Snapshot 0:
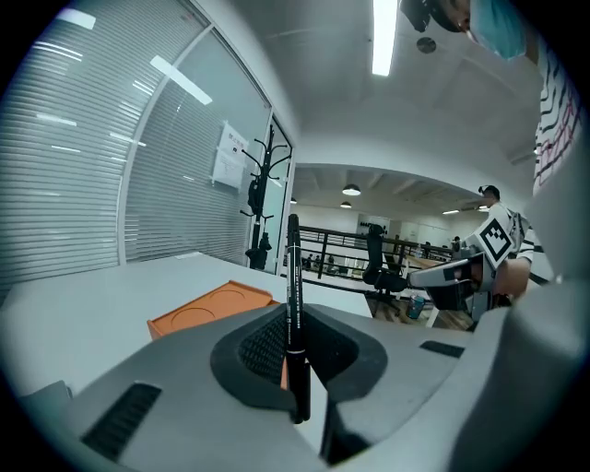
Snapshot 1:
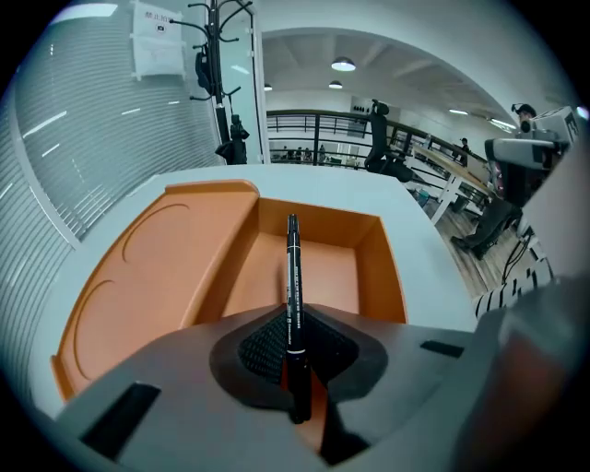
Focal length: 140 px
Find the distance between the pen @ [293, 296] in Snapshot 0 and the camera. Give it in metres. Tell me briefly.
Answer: 0.10m.
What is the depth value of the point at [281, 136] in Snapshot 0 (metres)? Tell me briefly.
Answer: I'd estimate 1.83m.
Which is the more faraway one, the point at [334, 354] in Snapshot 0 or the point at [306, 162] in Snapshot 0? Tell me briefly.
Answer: The point at [306, 162] in Snapshot 0 is deeper.
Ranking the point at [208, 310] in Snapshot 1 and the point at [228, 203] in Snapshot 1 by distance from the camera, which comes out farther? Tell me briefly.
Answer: My answer is the point at [228, 203] in Snapshot 1.
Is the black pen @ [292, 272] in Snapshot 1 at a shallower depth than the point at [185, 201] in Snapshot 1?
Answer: yes
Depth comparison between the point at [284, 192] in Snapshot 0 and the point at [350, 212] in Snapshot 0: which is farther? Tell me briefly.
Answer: That's the point at [350, 212] in Snapshot 0.
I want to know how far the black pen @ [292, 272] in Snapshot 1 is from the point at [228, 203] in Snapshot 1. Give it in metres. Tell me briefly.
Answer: Roughly 0.09m in a straight line.
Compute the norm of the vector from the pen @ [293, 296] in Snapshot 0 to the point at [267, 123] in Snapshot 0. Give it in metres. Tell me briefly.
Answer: ~1.81m
